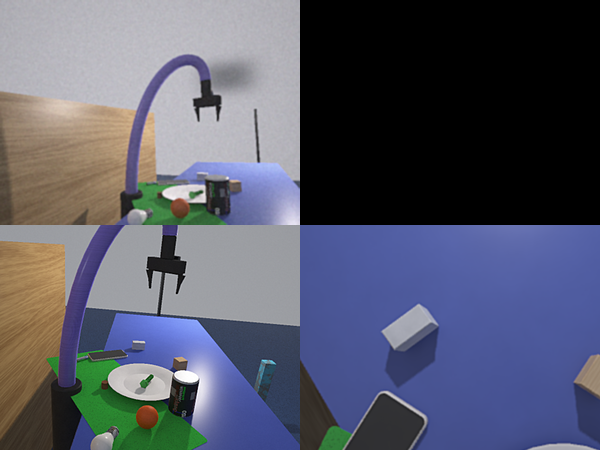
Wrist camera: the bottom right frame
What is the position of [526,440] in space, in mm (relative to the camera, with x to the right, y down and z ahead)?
(95, 129, 366)

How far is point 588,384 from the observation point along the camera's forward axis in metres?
0.320

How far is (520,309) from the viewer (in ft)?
1.260

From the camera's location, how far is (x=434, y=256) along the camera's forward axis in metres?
0.416

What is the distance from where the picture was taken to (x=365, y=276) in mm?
433

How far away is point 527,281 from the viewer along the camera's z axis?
1.266ft

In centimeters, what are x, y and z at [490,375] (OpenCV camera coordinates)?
(5.2, 4.8, 38.4)

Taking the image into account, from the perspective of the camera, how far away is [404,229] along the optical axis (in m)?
0.428

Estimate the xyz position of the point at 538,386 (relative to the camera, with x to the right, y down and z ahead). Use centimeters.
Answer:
(11.0, 6.2, 37.0)

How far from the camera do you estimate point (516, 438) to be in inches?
14.53

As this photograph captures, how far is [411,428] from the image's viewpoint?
39.0 cm

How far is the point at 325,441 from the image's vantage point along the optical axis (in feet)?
1.382
